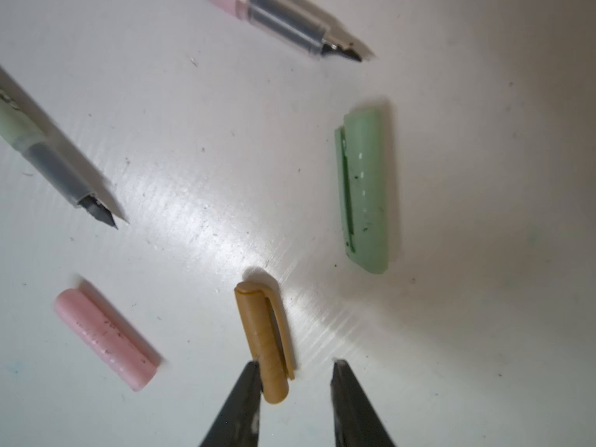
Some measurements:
If a robot asked for the rightmost of the pink cap seen at (85, 318) and the green cap seen at (360, 133) picked the pink cap seen at (85, 318), did it make a mistake? yes
To keep a tool well away from the green cap seen at (360, 133), on which side of the pink cap seen at (85, 318) should it wait, left or right in the image? left
Ranking the objects by how close they appear to the image's bottom edge, closest first, does the pink cap seen at (85, 318) rank above the green cap seen at (360, 133)? yes
